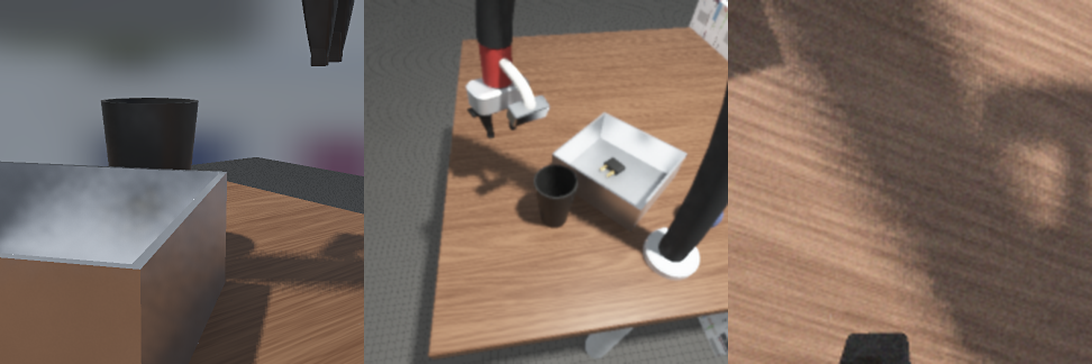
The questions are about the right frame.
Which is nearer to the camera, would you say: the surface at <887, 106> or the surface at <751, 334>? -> surface at <887, 106>
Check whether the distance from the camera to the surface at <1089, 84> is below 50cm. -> Yes
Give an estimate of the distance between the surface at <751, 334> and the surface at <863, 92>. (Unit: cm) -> 13.0
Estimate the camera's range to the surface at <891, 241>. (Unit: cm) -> 26.7
